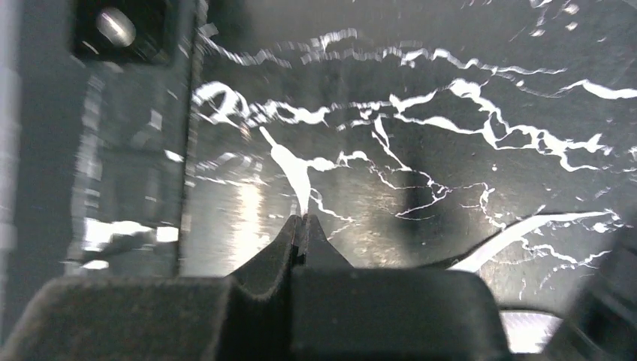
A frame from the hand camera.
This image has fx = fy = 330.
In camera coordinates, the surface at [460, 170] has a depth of 222 mm.
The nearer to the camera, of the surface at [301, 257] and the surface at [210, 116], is the surface at [301, 257].
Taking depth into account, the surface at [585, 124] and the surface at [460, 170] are 92 mm apart.
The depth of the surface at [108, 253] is 224 mm.
